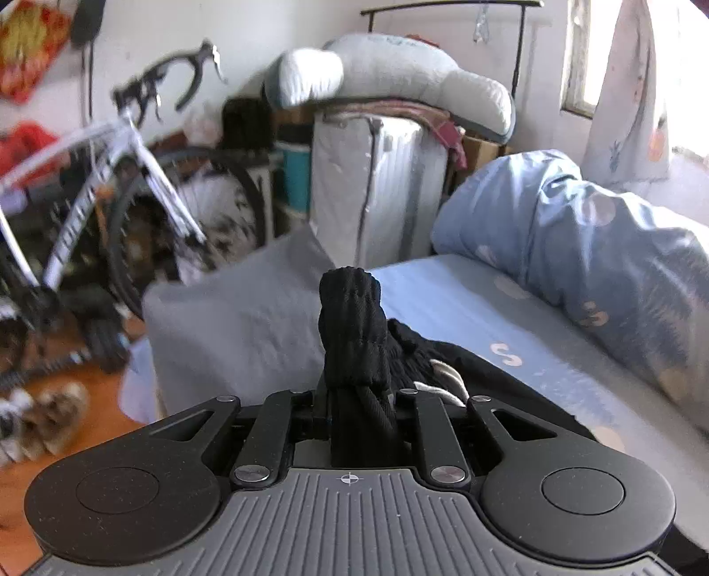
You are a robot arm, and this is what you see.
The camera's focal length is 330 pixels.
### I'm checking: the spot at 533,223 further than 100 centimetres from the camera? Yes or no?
No.

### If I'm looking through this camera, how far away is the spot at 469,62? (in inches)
Maybe 46.1 inches.

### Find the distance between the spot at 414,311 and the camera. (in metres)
It's roughly 0.657 metres from the lens.

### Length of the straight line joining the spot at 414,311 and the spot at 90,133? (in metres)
My estimate is 0.820 metres.

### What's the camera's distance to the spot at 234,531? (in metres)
I'd say 0.041 metres.

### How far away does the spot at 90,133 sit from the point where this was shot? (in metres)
Roughly 0.504 metres.

